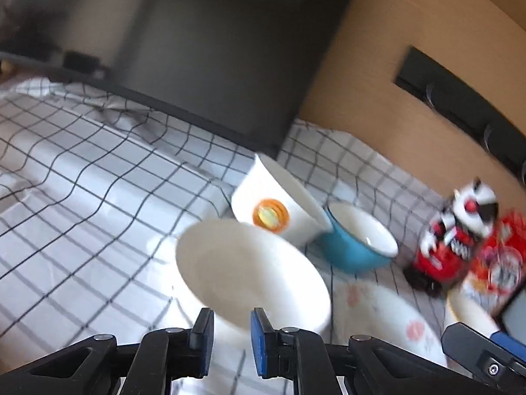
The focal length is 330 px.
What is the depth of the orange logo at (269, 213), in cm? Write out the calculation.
Real size ≈ 4.7 cm
Opposite edges: (254, 207), (289, 222)
Apparent size = √((289 − 254)² + (222 − 207)²) = 38 px
Depth = focal length × real size ÷ apparent size = 330 × 4.7 ÷ 38 = 40.8 cm
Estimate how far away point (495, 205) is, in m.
0.436
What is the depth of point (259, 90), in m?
0.470
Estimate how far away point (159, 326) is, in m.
0.290
